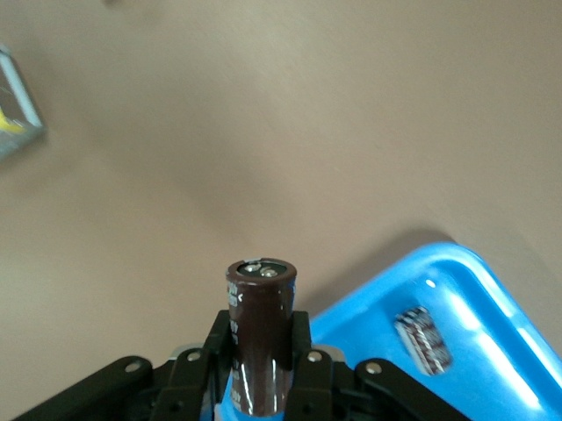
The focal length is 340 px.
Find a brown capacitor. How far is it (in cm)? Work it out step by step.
Pixel: (261, 307)
Opposite edges: (233, 336), (289, 336)
Size in pixels = 289 − 233 = 56 px
Physical size ≈ 2.3 cm
Distance = focal length × physical size ÷ size in pixels = 340 × 2.3 ÷ 56 = 14.0 cm
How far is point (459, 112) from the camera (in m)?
0.283
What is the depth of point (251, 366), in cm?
13.7
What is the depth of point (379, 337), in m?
0.303
